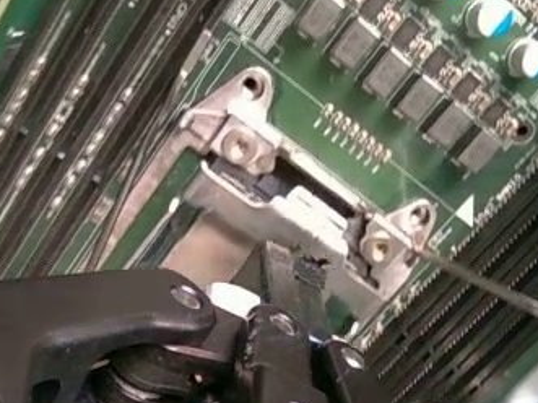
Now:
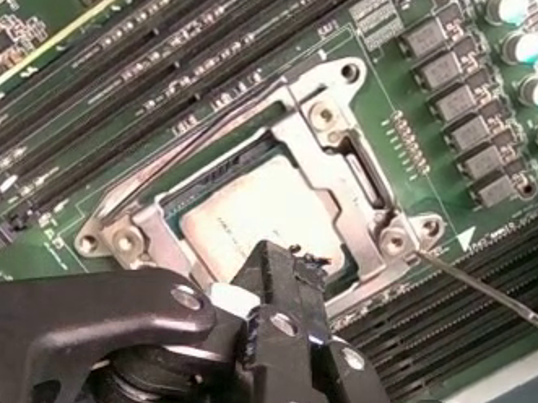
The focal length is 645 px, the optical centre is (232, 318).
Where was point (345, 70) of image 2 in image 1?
[247, 84]
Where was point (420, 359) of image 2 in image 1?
[465, 358]
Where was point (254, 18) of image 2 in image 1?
[121, 72]
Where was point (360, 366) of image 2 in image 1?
on the gripper
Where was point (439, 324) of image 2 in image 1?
[472, 314]
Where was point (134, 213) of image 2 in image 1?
hidden
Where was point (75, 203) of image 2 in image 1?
hidden
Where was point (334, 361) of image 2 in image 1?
on the gripper
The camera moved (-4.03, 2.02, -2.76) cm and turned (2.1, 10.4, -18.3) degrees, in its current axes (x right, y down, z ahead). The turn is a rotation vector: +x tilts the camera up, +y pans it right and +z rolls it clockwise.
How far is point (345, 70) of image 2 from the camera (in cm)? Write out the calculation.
Match in image 1: (247, 84)
Lens distortion: small
With the camera's turn undone = (247, 84) rotated by (-2.1, -10.4, 18.3) degrees = (200, 108)
Disparity in x = 200 − 345 = -145 px
Pixels from centre = 200 − 232 = -32 px
Depth = (focal length × move right − pixels from centre × move ahead) ÷ disparity = (645 × (-4.03) − (-32) × (-2.76)) ÷ (-145) = (-2599.35 − 88.32) ÷ (-145) = -2687.67 ÷ (-145) = 18.5 cm
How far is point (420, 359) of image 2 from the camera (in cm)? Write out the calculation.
Match in image 1: (465, 358)
Lens distortion: small
With the camera's turn undone = (465, 358) rotated by (-2.1, -10.4, 18.3) degrees = (316, 430)
Disparity in x = 316 − 420 = -104 px
Pixels from centre = 316 − 232 = 84 px
Depth = (focal length × move right − pixels from centre × move ahead) ÷ disparity = (645 × (-4.03) − 84 × (-2.76)) ÷ (-104) = (-2599.35 − (-231.84)) ÷ (-104) = -2367.51 ÷ (-104) = 22.8 cm
